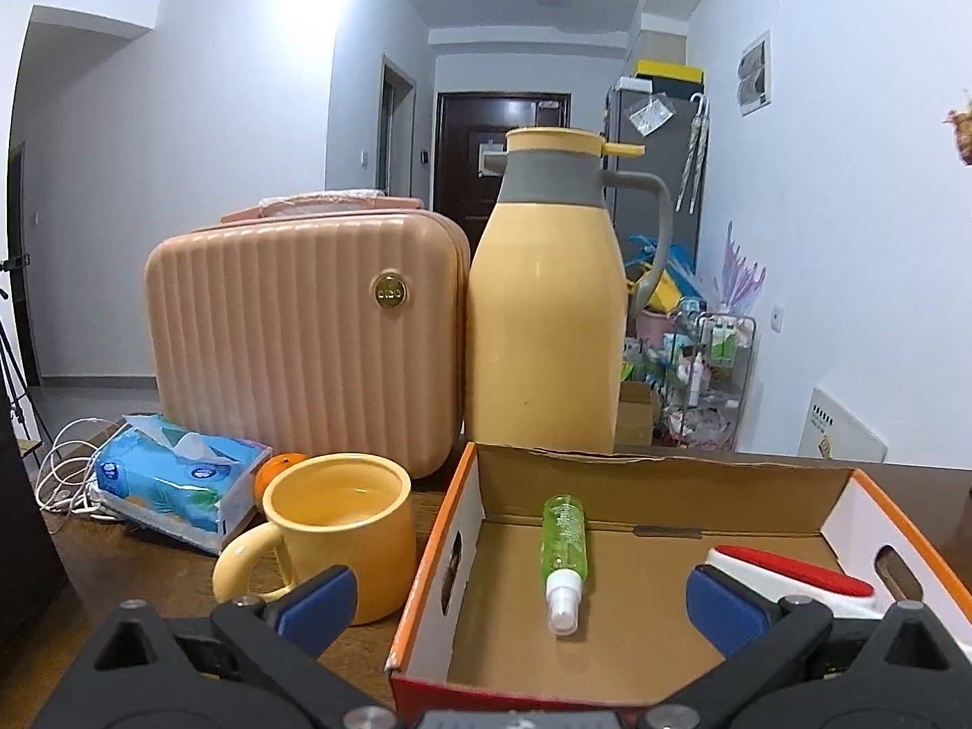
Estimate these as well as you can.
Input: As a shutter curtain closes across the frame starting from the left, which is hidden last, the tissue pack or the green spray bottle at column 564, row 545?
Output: the green spray bottle
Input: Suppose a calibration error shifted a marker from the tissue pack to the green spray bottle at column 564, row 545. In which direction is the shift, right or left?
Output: right
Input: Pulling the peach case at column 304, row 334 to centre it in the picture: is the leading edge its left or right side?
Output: right
